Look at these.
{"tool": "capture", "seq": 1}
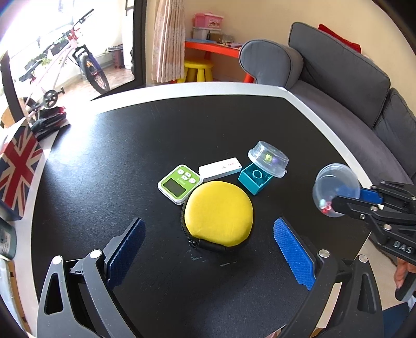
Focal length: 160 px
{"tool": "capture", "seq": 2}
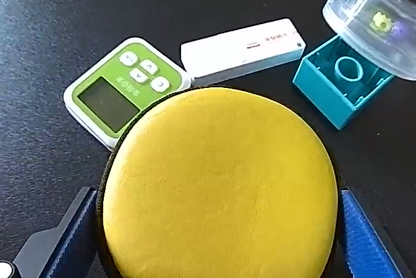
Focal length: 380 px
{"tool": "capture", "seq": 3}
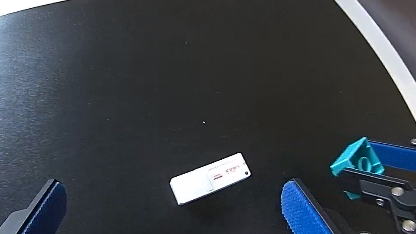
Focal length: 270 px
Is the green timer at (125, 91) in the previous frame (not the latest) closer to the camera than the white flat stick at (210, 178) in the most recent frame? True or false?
true
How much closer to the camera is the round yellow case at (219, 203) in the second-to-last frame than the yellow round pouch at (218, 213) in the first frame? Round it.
0.05 m
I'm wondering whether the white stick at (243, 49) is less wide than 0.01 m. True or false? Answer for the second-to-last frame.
false
